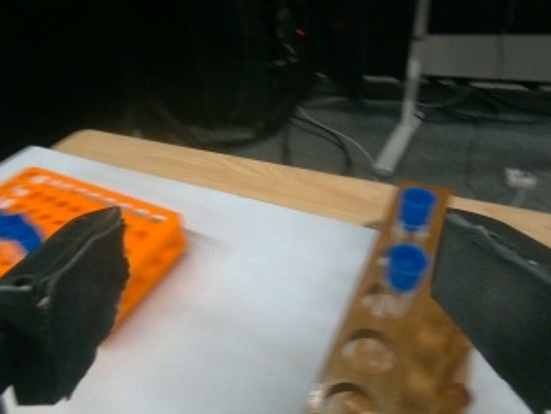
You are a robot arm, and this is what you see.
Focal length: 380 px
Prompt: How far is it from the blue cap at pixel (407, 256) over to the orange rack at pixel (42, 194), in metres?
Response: 0.370 m.

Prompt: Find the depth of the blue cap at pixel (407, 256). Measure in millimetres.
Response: 161 mm.

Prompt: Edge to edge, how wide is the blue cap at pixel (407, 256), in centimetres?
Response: 1.4 cm.

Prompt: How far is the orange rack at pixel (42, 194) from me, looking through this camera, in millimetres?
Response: 397 mm.

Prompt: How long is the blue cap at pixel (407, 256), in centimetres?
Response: 2.0 cm.

